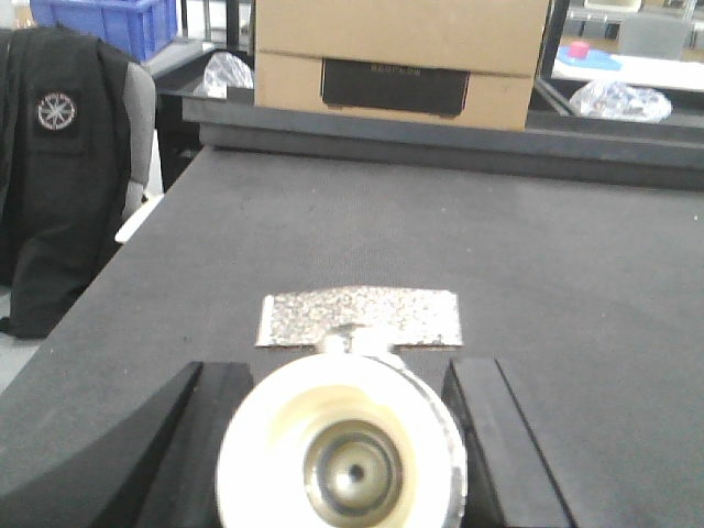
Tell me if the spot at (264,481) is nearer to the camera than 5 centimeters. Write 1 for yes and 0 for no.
0
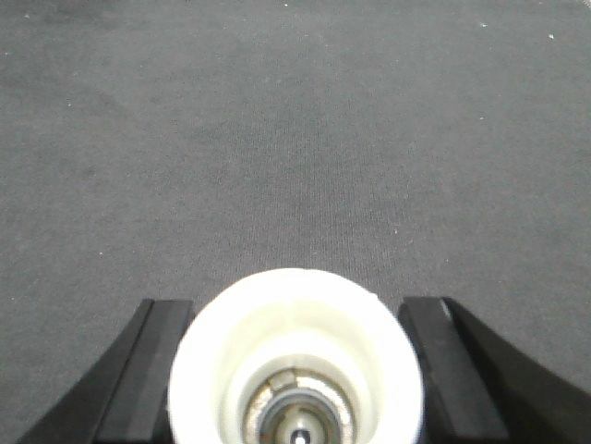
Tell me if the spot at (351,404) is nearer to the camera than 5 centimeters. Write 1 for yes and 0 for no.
0
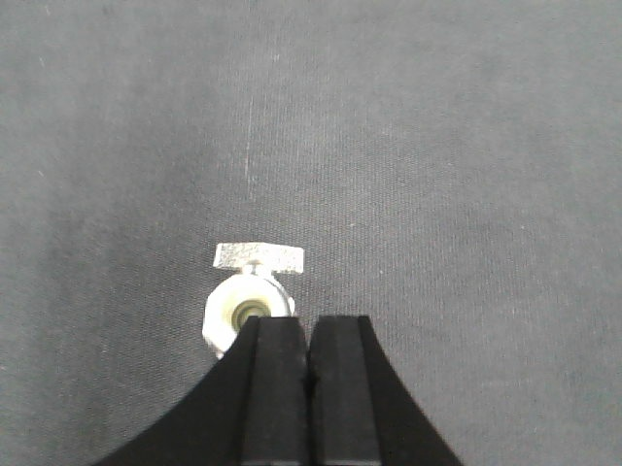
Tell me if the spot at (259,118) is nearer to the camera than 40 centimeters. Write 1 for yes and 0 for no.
1
